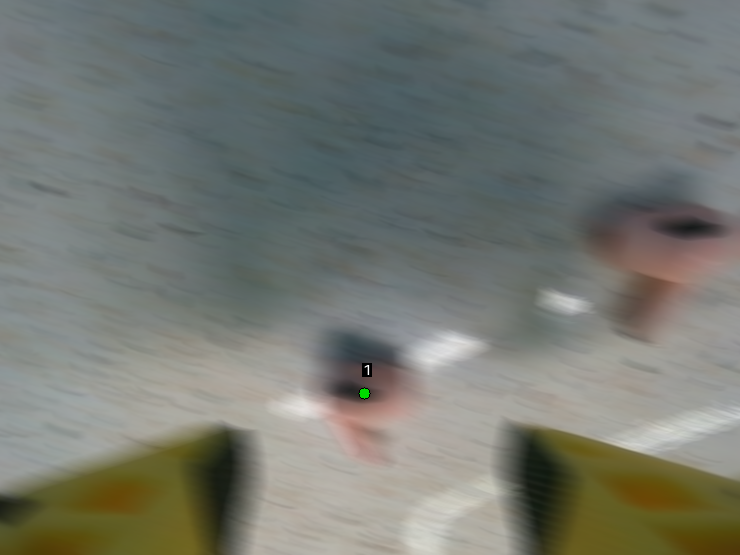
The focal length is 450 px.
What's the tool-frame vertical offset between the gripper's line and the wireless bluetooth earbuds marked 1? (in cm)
up by 0.3
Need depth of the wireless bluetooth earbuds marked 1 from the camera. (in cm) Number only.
10.5
